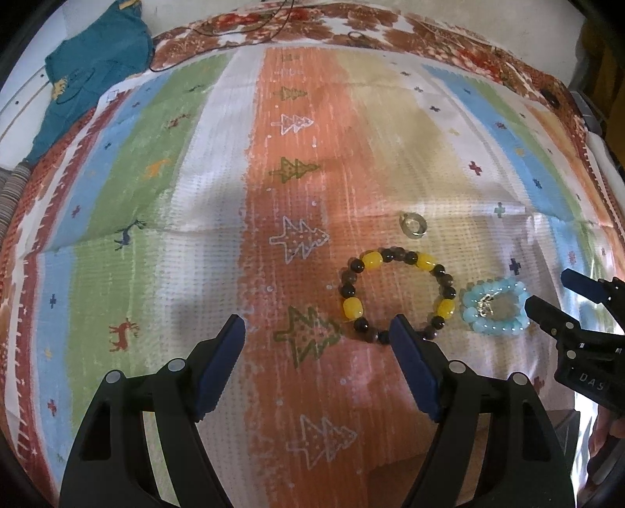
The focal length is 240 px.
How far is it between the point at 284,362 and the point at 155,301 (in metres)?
0.095

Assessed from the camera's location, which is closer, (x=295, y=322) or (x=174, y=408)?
(x=174, y=408)

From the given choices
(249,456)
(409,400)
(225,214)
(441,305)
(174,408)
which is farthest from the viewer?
(225,214)

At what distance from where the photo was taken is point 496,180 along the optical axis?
194 millimetres

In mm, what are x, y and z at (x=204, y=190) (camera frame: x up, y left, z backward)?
(54, 90, -173)

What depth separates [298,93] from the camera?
0.235 m

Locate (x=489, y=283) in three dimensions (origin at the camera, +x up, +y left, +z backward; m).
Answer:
(-0.020, -0.133, -0.150)

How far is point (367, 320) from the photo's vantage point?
0.143 metres

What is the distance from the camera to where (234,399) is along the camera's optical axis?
11.4 cm

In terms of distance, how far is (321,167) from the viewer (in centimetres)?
18.8

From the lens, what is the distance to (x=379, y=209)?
0.570ft

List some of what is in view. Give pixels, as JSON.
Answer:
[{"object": "teal cloth", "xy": [94, 67]}]

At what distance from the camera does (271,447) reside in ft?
0.338

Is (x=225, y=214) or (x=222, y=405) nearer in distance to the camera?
(x=222, y=405)

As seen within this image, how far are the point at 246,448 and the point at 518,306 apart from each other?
222 millimetres

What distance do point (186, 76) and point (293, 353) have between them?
0.435 m

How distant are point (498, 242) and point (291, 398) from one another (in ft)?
0.661

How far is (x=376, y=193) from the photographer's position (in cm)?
17.9
